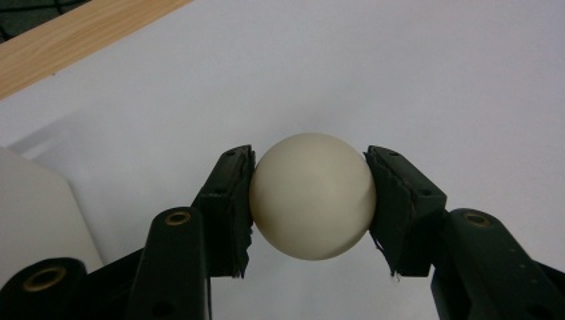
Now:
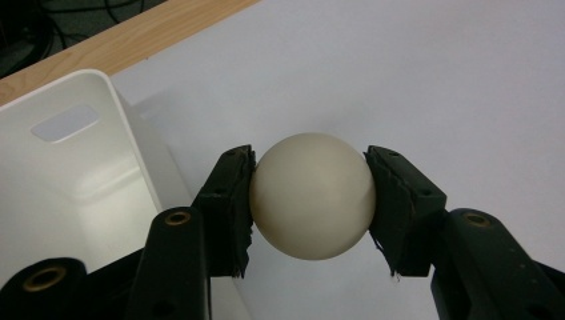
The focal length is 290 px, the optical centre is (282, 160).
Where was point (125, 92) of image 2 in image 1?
[26, 116]
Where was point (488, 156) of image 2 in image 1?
[439, 177]
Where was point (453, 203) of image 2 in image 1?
hidden
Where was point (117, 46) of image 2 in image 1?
[25, 57]
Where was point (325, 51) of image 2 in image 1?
[260, 60]
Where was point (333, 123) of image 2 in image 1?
[267, 145]
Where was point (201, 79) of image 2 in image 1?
[117, 97]
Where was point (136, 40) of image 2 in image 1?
[47, 51]
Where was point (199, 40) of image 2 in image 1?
[116, 51]
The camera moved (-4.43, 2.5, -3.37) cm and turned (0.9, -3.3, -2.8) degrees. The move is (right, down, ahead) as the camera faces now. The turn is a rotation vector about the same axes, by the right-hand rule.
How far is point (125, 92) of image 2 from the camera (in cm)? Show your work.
Match in image 1: (26, 116)
Lens distortion: small
Without the rotation = (26, 116) rotated by (-0.9, 3.3, 2.8) degrees = (57, 111)
Shift in x = 57 - 125 = -68 px
Pixels from centre = 57 - 282 = -225 px
Depth = (focal length * move right - pixels from centre * move ahead) / shift = (290 * (-4.43) - (-225) * (-3.37)) / (-68) = (-1284.7 - 758.25) / (-68) = -2042.95 / (-68) = 30.0 cm
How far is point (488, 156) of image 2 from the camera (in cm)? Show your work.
Match in image 1: (439, 177)
Lens distortion: small
Without the rotation = (439, 177) rotated by (-0.9, 3.3, 2.8) degrees = (460, 191)
Shift in y = 191 - 156 = 35 px
Pixels from centre = 191 - 160 = 31 px
Depth = (focal length * move down - pixels from centre * move ahead) / shift = (290 * 2.5 - 31 * (-3.37)) / 35 = (725 - (-104.47)) / 35 = 829.47 / 35 = 23.7 cm
